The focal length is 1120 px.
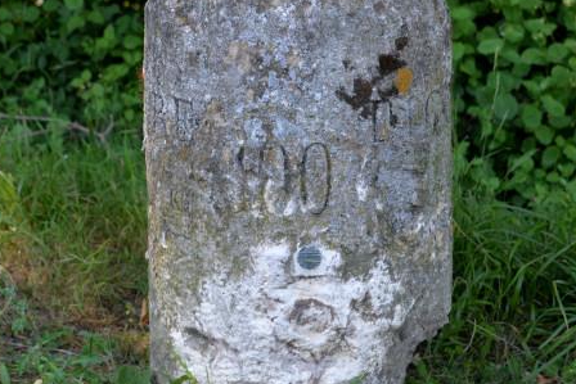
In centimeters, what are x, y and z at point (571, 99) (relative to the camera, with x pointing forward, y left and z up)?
(443, -112, 37)

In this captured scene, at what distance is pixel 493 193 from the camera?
12.6 ft

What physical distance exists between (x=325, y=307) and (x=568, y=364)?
3.24ft

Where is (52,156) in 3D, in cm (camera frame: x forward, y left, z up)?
(419, 88, 13)

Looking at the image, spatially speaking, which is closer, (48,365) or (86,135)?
(48,365)

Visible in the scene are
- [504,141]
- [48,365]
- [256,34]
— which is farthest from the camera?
[504,141]

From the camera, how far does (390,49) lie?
2.57 meters

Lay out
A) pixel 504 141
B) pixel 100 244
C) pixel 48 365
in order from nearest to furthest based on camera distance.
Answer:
1. pixel 48 365
2. pixel 100 244
3. pixel 504 141

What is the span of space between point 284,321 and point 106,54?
2585 mm

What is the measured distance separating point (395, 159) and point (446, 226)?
1.00 ft

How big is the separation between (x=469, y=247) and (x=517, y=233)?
0.16 metres

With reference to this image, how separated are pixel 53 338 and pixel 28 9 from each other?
205 cm

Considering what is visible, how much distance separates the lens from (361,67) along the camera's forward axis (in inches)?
100

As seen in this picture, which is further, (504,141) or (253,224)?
(504,141)

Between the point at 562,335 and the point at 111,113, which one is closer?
the point at 562,335

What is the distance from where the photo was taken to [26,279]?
3.64 meters

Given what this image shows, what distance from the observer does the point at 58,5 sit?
490 cm

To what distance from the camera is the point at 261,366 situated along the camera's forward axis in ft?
8.78

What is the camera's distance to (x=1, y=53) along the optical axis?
197 inches

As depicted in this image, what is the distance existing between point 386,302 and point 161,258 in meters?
0.57

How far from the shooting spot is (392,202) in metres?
2.63

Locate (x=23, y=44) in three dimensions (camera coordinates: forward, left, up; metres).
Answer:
(5.01, 1.18, 0.66)

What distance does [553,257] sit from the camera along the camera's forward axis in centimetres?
337
